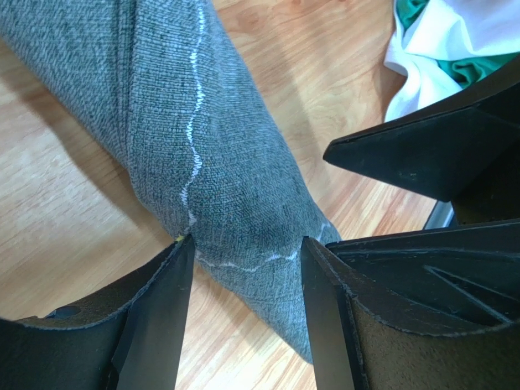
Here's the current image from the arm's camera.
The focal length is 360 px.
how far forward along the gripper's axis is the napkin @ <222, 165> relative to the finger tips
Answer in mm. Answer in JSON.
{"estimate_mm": 15}

